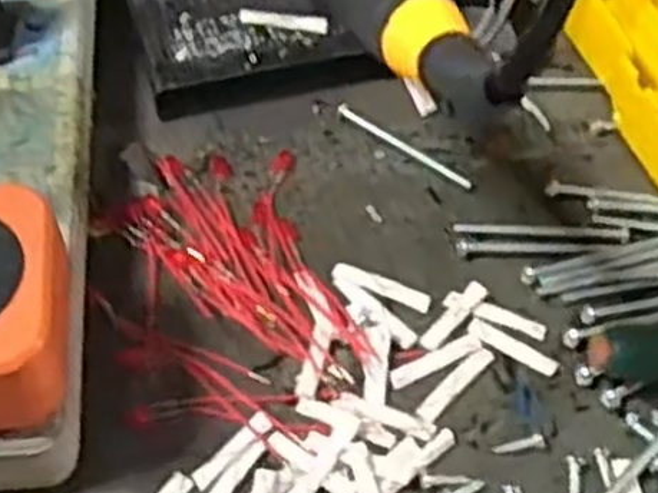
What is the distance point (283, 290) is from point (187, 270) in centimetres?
3.2

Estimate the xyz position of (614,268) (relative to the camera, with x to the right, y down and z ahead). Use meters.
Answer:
(0.092, 0.007, 0.346)

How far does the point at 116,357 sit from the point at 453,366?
0.339 feet

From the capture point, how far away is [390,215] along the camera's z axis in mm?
360

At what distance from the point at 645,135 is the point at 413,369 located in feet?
0.405

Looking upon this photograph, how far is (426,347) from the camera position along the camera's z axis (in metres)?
0.326

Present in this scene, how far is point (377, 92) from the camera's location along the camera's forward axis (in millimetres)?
394

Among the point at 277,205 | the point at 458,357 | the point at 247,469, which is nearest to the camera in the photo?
the point at 247,469

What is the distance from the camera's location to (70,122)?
337 mm

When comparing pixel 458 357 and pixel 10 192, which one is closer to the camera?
pixel 10 192

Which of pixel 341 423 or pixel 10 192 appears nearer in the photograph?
pixel 10 192

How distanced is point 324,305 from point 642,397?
0.100 metres

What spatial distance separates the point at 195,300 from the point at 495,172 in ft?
0.388

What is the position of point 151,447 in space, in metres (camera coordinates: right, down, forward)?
(-0.053, 0.060, 0.304)

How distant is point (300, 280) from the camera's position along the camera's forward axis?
13.30 inches

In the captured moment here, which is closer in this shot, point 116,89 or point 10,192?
point 10,192

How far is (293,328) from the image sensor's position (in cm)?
32.8

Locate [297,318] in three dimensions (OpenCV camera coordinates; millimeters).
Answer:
(-10, 23, 330)

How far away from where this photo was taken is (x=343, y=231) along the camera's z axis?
0.354 metres

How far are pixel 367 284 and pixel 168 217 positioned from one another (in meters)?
0.071

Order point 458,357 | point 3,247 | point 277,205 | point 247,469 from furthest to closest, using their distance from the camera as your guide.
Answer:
point 277,205
point 458,357
point 247,469
point 3,247

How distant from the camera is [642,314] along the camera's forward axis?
0.337 m

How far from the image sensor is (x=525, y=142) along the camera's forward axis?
1.270 ft
